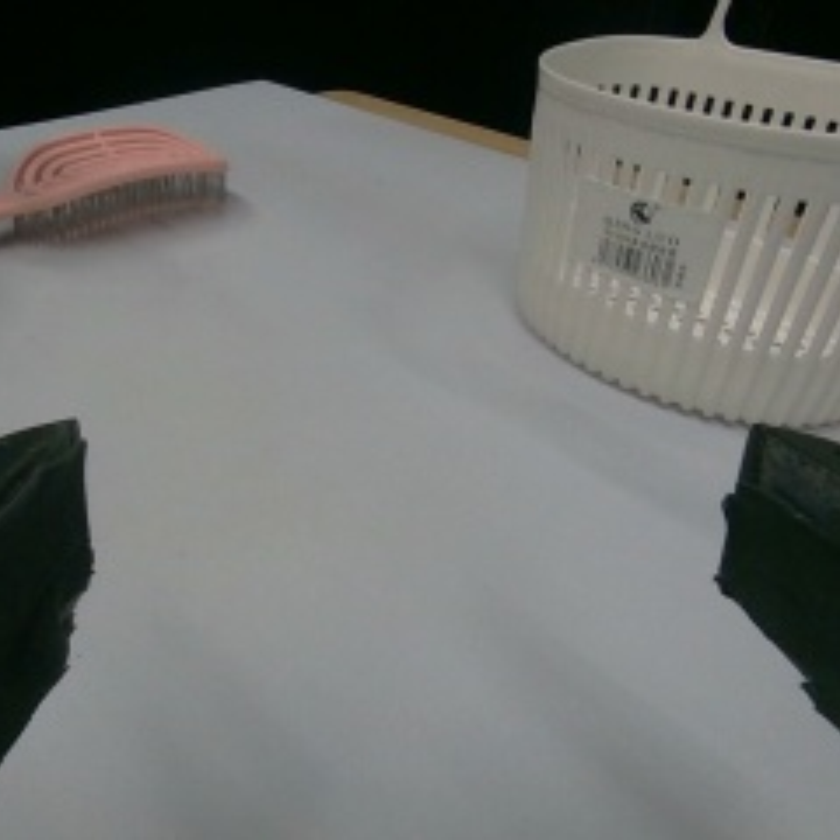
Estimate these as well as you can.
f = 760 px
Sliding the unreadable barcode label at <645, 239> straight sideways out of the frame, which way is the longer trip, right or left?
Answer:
left
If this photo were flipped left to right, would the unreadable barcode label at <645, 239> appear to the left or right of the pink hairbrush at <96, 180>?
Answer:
left
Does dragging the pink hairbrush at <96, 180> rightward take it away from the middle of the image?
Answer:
no
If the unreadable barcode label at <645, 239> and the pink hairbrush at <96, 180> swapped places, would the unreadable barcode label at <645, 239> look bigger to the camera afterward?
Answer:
no
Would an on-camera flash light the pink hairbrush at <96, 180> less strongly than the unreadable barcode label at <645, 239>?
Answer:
yes
